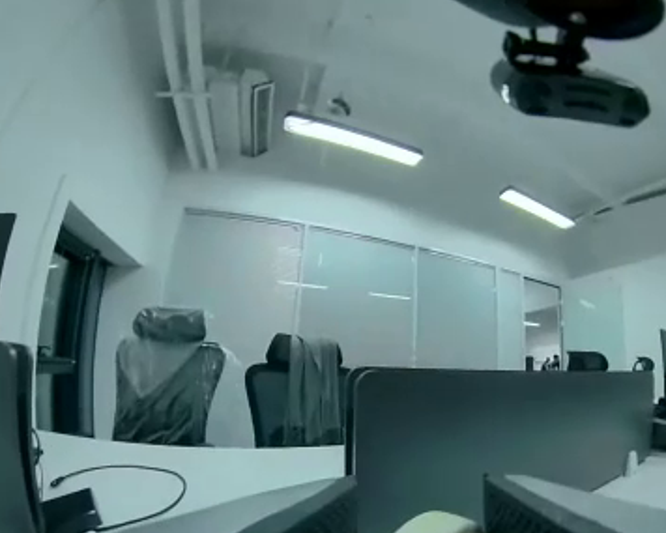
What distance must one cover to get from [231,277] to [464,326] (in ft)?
8.000

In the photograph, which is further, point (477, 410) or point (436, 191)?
point (436, 191)

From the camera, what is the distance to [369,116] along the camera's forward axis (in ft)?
9.917

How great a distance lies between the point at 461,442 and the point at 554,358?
4115 mm

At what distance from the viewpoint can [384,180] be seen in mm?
3226

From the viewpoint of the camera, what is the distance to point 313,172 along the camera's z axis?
10.115 ft

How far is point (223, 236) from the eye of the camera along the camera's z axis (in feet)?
8.901

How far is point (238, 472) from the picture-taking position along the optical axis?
0.566 meters

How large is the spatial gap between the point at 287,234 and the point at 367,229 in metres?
0.806

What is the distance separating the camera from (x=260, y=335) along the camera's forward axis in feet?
8.171

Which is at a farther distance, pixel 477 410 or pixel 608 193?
pixel 608 193

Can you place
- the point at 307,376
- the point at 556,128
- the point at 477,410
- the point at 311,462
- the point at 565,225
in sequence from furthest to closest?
1. the point at 565,225
2. the point at 556,128
3. the point at 307,376
4. the point at 311,462
5. the point at 477,410

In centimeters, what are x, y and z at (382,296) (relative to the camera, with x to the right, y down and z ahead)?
(48.4, 28.9, 278.8)

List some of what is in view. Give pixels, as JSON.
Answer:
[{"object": "glass wall", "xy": [356, 309]}]

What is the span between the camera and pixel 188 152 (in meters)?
2.645

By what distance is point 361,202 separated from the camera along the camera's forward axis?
3.081 metres

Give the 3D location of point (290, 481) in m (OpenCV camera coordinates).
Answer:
(-0.120, 0.454, 0.514)

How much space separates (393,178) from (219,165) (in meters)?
1.821
